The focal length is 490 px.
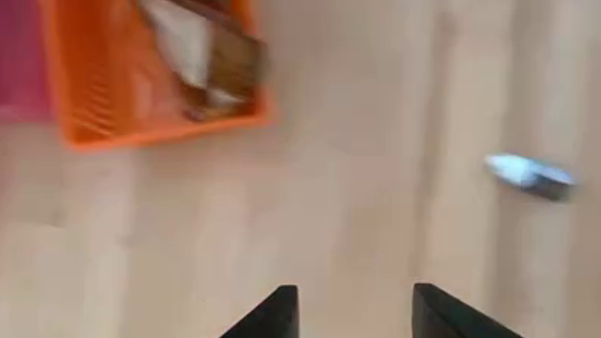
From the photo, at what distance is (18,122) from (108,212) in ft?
0.300

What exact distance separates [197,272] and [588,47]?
286 mm

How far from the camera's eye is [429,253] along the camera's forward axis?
30.3 centimetres

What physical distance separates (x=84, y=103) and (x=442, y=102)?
21.7cm

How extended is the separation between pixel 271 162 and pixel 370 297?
0.107 m

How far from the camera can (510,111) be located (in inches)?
12.24

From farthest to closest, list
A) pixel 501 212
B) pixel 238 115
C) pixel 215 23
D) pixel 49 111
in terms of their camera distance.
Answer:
pixel 49 111 → pixel 501 212 → pixel 238 115 → pixel 215 23

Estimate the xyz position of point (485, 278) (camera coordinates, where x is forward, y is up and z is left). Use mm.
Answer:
(298, -68, -115)

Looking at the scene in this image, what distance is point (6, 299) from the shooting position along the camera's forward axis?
0.327m

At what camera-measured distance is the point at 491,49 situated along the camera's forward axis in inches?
12.51

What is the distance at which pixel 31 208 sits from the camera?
13.16 inches

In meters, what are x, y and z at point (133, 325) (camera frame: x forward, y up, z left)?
(0.315, -0.103, 0.110)

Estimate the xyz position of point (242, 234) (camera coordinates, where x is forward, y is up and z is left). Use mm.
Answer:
(317, -43, 37)

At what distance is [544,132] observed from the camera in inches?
12.08

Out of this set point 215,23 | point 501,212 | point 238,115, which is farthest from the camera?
point 501,212

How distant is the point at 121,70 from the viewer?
1.100 ft

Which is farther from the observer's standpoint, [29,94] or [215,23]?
[29,94]

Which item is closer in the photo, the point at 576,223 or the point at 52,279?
the point at 576,223

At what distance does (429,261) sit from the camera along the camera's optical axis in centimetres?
30.3

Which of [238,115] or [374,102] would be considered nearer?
[238,115]

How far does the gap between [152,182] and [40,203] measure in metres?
0.080

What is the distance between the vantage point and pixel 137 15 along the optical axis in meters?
0.342

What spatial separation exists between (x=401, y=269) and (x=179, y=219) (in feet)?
0.485
